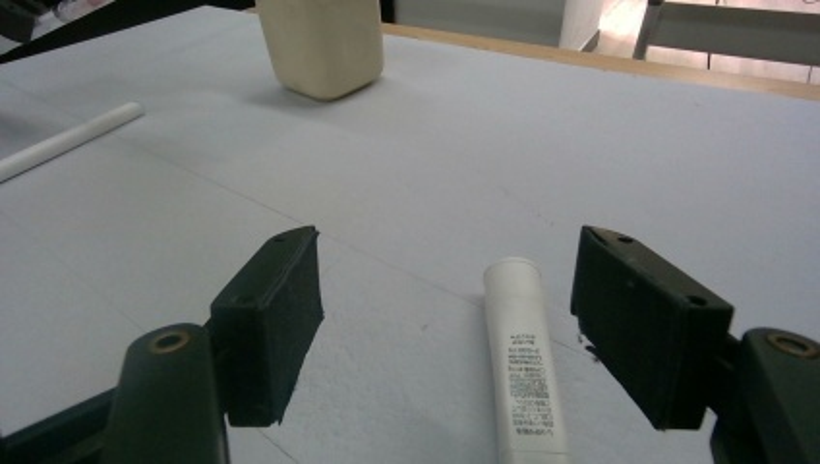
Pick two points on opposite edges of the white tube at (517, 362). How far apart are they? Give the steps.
Physical span ≈ 2.1 cm
Edges: (491, 365), (553, 359)
Apparent span = sqrt((553 - 491)^2 + (365 - 359)^2) = 62 px
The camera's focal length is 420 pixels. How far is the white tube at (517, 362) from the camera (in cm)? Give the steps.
Distance from the camera = focal length * physical span / apparent span = 420 * 2.1 / 62 = 14.2 cm
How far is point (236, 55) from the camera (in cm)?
46.3
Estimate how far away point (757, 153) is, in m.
0.27
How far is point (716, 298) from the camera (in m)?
0.07
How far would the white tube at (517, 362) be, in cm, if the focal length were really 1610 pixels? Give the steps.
Distance from the camera = focal length * physical span / apparent span = 1610 * 2.1 / 62 = 54.5 cm
